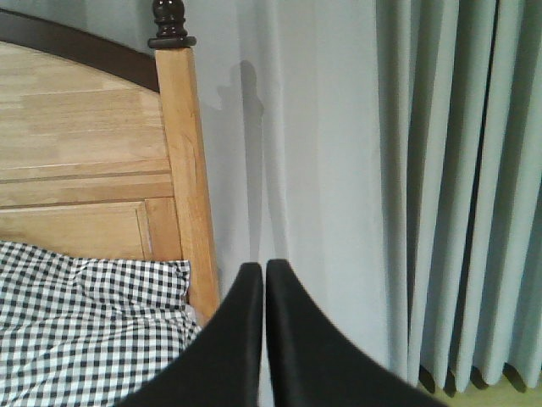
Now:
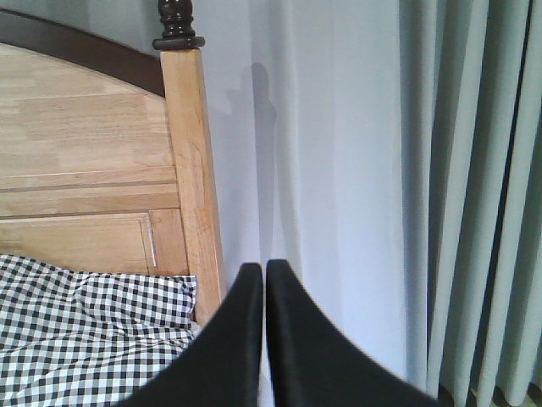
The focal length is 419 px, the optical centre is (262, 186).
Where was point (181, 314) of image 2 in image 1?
[176, 296]
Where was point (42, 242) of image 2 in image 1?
[43, 230]
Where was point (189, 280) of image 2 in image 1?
[182, 264]
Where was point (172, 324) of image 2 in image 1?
[167, 305]
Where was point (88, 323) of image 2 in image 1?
[88, 304]
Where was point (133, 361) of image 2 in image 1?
[131, 337]
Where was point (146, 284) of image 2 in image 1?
[143, 269]
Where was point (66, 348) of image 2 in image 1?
[68, 326]
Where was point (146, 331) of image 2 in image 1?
[143, 312]
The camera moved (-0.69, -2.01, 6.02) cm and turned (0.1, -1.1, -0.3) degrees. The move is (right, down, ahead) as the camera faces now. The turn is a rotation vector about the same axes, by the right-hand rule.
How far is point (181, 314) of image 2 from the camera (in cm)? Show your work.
Match in image 1: (176, 296)
Lens distortion: small
Corrected for the turn = (176, 296) rotated by (-0.1, 1.1, 0.3) degrees = (184, 296)
Disparity in y = 296 - 314 = -18 px
Pixels from centre = 296 - 186 = 110 px
Depth = (focal length × move down - pixels from centre × move ahead) / disparity = (419 × (-2.01) - 110 × 6.02) / (-18) = (-842.19 - 662.2) / (-18) = -1504.39 / (-18) = 83.6 cm
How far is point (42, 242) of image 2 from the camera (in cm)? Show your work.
Match in image 1: (43, 230)
Lens distortion: small
Corrected for the turn = (43, 230) rotated by (-0.1, 1.1, 0.3) degrees = (53, 229)
Disparity in y = 229 - 242 = -13 px
Pixels from centre = 229 - 186 = 43 px
Depth = (focal length × move down - pixels from centre × move ahead) / disparity = (419 × (-2.01) - 43 × 6.02) / (-13) = (-842.19 - 258.86) / (-13) = -1101.05 / (-13) = 84.7 cm
